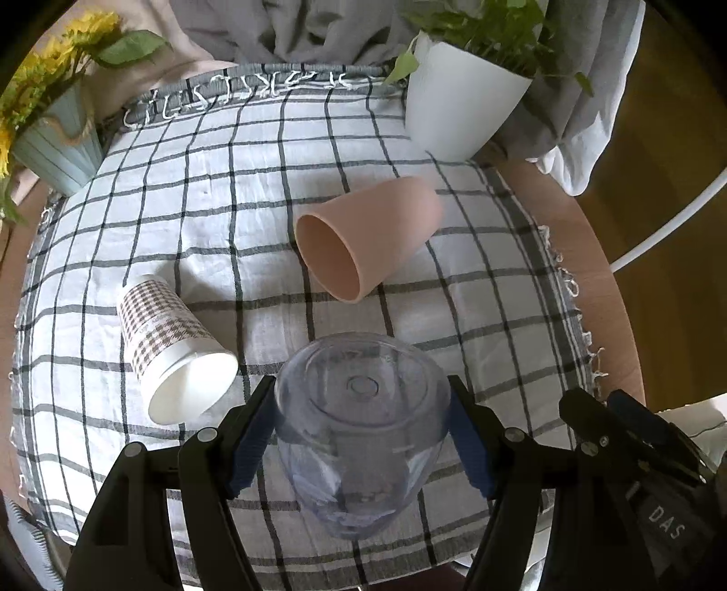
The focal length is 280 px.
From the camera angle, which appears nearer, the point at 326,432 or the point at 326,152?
the point at 326,432

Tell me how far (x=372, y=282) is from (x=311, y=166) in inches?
6.90

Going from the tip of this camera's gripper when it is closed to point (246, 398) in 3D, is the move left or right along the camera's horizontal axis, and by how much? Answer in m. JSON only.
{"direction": "left", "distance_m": 0.083}

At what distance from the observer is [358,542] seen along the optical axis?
0.157 m

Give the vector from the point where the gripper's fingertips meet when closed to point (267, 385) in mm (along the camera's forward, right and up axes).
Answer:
(-25, -37, 4)

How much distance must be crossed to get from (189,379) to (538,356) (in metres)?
0.306

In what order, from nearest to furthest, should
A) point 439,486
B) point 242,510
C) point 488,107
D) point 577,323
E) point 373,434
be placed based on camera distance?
point 373,434, point 242,510, point 439,486, point 488,107, point 577,323

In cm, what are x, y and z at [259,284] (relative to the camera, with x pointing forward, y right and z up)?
(21.9, -8.2, 2.0)

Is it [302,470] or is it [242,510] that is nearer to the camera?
[302,470]

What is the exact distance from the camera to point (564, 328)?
250 millimetres

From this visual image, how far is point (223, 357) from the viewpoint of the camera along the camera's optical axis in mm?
158

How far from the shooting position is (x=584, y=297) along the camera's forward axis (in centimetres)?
28.0

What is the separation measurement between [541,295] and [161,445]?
390mm

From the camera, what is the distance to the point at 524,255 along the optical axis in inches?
10.84

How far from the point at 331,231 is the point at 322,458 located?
6.49 inches

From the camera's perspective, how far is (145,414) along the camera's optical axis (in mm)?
165

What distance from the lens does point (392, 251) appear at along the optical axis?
189 millimetres

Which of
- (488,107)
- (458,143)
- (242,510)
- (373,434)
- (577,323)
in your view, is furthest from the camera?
(458,143)

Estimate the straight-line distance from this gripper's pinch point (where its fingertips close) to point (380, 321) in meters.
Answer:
0.098

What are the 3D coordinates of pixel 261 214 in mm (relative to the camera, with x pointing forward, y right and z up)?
(243, -93, 90)

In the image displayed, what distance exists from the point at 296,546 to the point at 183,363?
6.25 inches

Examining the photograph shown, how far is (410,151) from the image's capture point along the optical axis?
0.309 meters

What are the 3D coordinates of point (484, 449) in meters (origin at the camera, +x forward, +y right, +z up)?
(0.067, 0.036, -0.040)

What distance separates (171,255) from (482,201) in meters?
0.341

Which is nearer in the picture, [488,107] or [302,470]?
[302,470]

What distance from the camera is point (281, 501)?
16.3 centimetres

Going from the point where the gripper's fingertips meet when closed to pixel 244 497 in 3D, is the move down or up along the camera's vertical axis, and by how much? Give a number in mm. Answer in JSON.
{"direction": "down", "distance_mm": 104}
